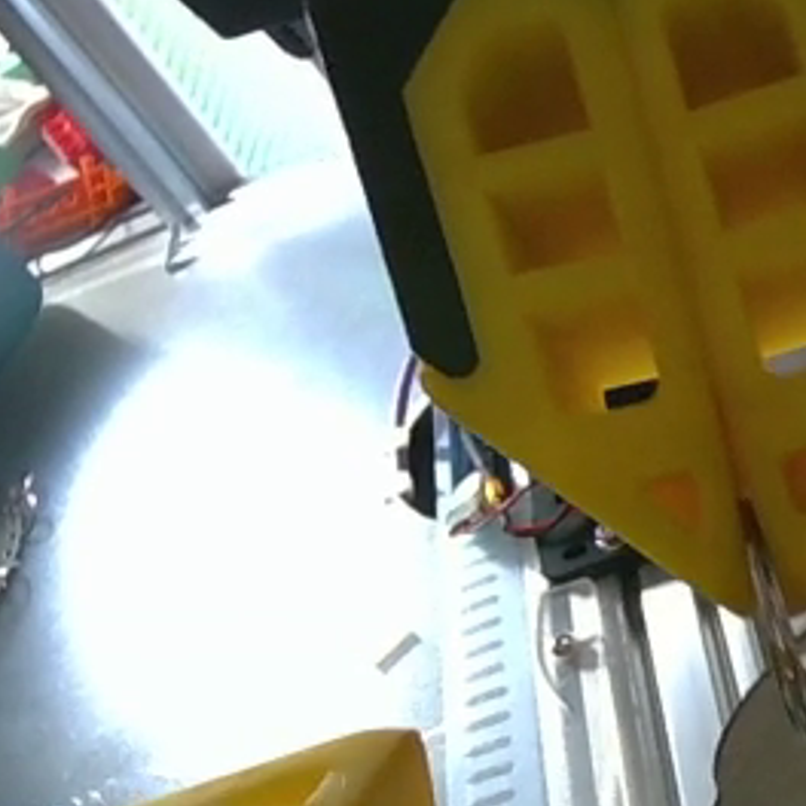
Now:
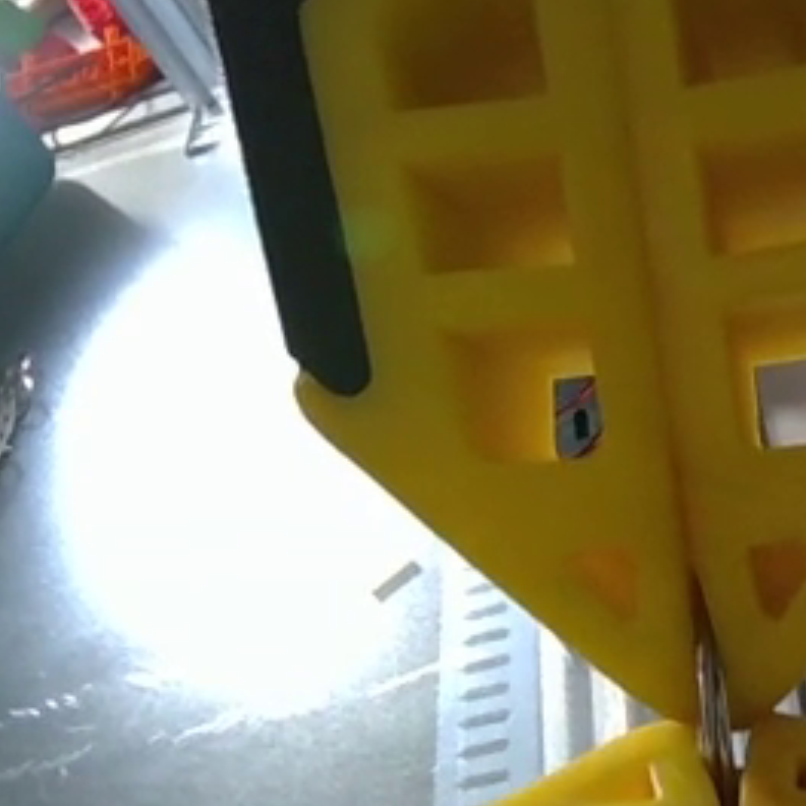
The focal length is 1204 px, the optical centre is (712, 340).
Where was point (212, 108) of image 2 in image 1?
[189, 224]
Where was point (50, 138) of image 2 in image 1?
[35, 267]
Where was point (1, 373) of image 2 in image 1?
[5, 494]
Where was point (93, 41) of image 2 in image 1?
[69, 170]
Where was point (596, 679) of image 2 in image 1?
[591, 724]
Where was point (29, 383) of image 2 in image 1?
[32, 500]
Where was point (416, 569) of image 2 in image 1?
[415, 639]
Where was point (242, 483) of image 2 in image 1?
[244, 575]
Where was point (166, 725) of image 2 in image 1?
out of view
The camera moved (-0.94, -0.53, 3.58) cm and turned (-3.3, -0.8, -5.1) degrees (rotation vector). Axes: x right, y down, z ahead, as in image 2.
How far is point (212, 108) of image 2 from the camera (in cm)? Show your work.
Same point in image 1: (189, 224)
Lens distortion: small
Without the rotation = (189, 224) rotated by (3.3, 0.8, 5.1) degrees = (220, 109)
Disparity in x = 220 - 212 = 8 px, too small to triangulate
Depth ~ 75.5 cm
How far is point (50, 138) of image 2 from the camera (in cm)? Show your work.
Same point in image 1: (35, 267)
Lens distortion: small
Without the rotation = (35, 267) rotated by (3.3, 0.8, 5.1) degrees = (65, 139)
Disparity in x = 65 - 50 = 15 px
Pixels from centre = 65 - 712 = -647 px
Depth = (focal length * move right - pixels from centre * move ahead) / disparity = (1204 * (-0.94) - (-647) * 3.58) / 15 = (-1131.76 - (-2316.26)) / 15 = 1184.5 / 15 = 79.0 cm
